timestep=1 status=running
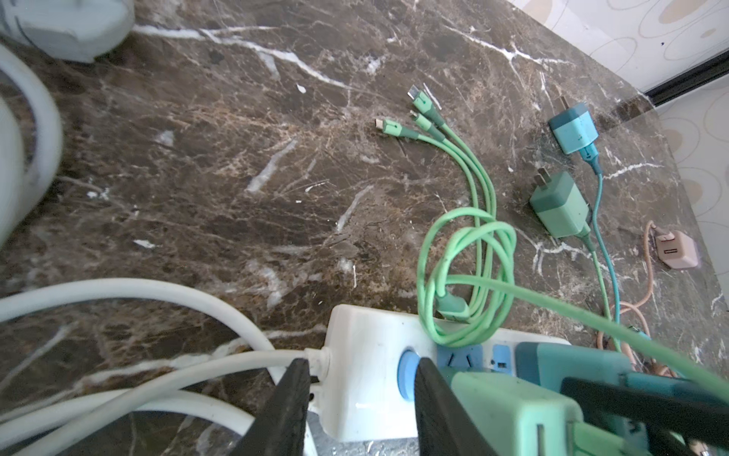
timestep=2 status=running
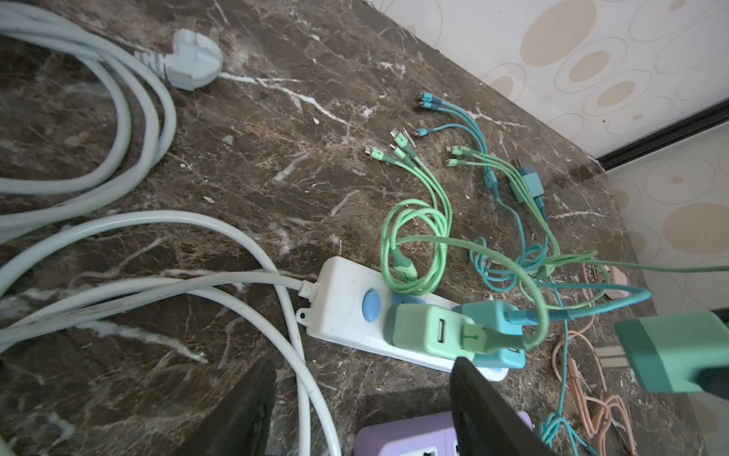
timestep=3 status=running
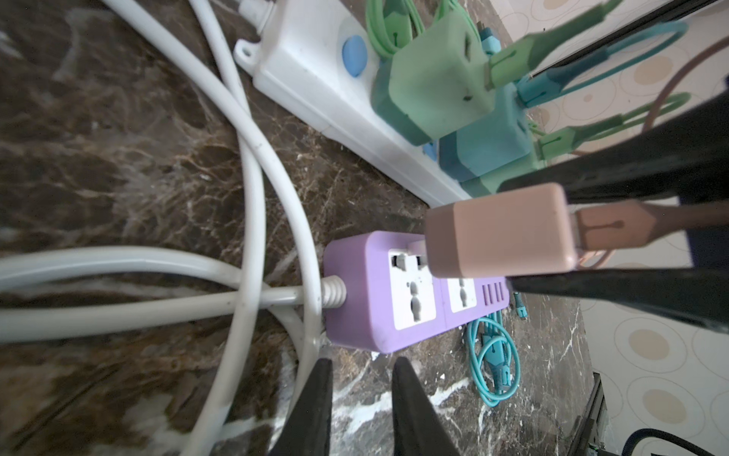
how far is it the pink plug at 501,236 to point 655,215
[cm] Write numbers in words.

Five centimetres.

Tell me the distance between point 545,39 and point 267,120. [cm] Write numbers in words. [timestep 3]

Twelve centimetres.

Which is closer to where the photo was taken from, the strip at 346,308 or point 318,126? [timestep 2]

The strip at 346,308.

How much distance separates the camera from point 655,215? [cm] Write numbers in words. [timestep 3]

Eight centimetres.

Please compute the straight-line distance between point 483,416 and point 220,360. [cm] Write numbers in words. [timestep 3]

Twenty-two centimetres.

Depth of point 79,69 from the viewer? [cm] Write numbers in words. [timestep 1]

Twelve centimetres.

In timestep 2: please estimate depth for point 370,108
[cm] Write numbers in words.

Twenty-nine centimetres.

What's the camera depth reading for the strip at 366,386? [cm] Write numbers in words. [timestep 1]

Eleven centimetres.

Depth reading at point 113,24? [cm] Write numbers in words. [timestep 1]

Eleven centimetres.

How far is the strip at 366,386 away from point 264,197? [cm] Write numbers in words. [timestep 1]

Ten centimetres.

